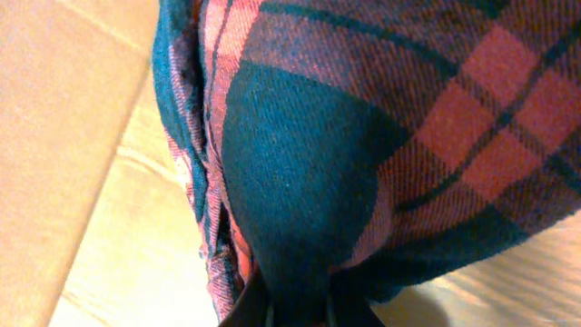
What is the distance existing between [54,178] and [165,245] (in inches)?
6.14

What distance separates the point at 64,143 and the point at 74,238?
129mm

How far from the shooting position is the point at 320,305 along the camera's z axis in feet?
0.20

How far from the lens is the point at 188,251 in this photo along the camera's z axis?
34.9 cm

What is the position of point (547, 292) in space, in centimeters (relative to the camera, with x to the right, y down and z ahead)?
(22.3, 11.2, 25.4)

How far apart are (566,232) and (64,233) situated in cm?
55.0

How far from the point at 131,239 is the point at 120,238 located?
0.02 metres

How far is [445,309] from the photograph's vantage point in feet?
0.89

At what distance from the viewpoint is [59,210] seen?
1.197 ft

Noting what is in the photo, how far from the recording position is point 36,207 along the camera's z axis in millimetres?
349

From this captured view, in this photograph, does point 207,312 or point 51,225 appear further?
point 51,225

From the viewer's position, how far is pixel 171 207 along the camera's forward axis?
365mm

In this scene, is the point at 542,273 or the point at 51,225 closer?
the point at 542,273

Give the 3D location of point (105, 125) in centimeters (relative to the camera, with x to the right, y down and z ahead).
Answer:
(-24.6, -5.1, 38.6)

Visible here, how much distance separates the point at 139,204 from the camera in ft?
1.24

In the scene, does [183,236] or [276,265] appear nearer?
[276,265]

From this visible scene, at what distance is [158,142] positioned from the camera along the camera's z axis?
386 millimetres
